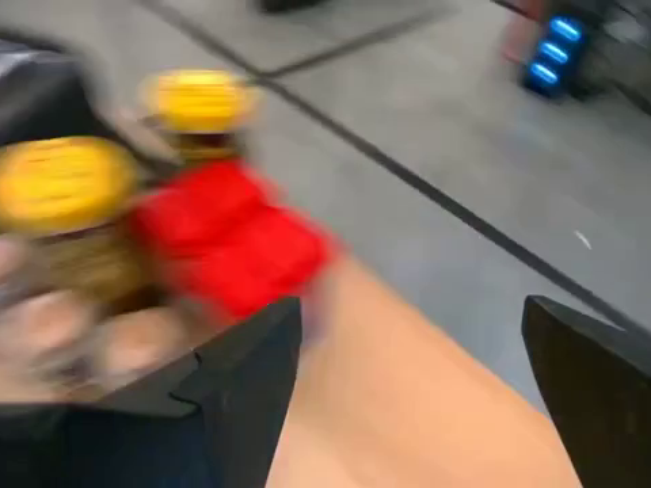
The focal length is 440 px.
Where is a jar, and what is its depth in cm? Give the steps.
Pixel: (200, 100)
Endpoints: (156, 117), (248, 117)
Size in pixels = 248 − 156 = 92 px
Actual size ≈ 5.0 cm
Distance = focal length × actual size / size in pixels = 440 × 5.0 / 92 = 23.9 cm
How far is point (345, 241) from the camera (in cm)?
155.7
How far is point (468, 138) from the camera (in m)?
2.064
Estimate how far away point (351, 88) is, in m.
2.165
